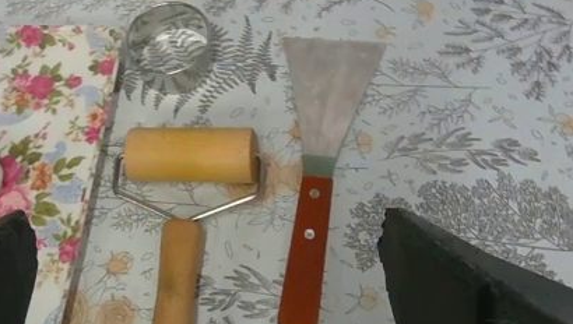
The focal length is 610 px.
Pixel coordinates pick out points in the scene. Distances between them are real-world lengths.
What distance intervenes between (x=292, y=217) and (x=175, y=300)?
0.345 feet

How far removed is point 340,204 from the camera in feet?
1.47

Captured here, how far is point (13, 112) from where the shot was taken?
0.49m

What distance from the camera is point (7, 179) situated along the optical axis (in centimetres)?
46.5

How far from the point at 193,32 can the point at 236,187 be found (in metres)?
0.15

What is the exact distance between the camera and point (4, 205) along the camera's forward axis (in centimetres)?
45.5

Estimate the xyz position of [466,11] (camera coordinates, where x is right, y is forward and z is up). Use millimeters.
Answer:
(143, 506, 122)

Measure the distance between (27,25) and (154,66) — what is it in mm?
124

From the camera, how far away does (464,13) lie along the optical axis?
1.660 ft

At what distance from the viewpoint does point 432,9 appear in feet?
1.67

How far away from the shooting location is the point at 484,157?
1.495 ft

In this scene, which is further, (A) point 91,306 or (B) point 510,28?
(B) point 510,28

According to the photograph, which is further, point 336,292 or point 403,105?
point 403,105

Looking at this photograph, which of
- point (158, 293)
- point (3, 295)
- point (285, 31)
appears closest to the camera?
point (3, 295)

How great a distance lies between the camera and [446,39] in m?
0.50

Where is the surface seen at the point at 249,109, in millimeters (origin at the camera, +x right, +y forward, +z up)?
(-31, 482, 42)

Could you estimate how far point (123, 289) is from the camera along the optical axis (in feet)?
1.41

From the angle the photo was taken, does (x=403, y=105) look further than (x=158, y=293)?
Yes

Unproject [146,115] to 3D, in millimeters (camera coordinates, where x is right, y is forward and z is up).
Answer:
(-116, 486, 38)

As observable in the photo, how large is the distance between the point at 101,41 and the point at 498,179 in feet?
1.11

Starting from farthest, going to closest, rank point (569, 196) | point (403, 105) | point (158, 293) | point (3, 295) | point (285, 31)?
point (285, 31)
point (403, 105)
point (569, 196)
point (158, 293)
point (3, 295)

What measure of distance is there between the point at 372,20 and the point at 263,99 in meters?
0.11

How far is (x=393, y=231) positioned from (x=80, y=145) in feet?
1.25
